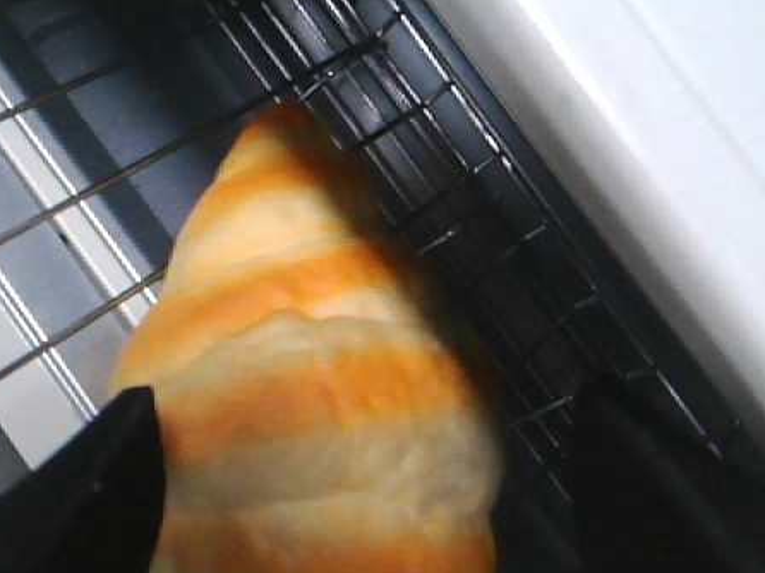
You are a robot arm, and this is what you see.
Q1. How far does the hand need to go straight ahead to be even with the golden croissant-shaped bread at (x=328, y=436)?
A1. 0.013 m

